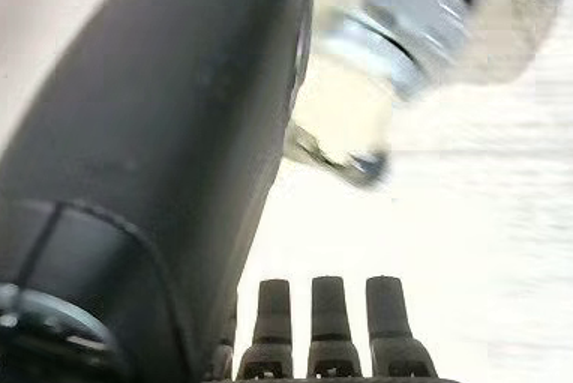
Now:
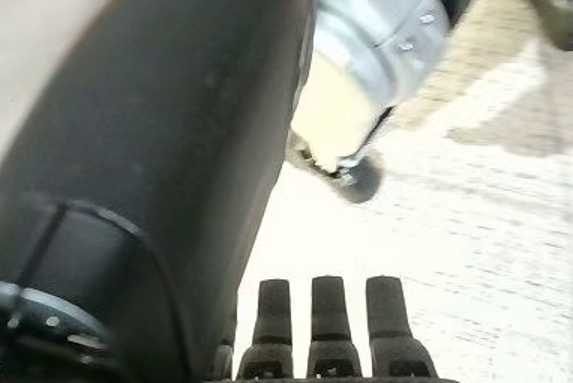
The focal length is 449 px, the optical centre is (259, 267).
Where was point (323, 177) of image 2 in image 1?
[329, 170]
